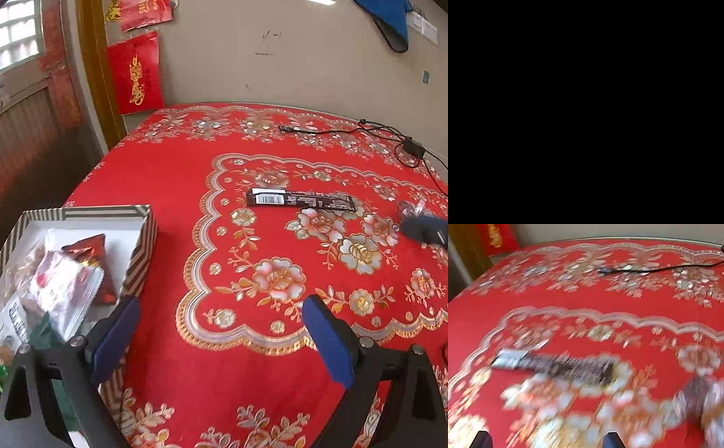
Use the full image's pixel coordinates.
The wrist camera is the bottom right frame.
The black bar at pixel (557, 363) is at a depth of 24.2 cm.
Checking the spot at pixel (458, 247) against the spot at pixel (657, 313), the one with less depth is the spot at pixel (657, 313).
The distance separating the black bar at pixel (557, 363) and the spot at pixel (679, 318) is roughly 16.3 cm.
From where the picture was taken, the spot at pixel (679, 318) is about 27.8 cm away.
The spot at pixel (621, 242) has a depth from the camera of 51.1 cm.
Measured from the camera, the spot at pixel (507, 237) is 63.0 cm away.
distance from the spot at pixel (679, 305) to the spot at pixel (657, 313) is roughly 3.8 cm
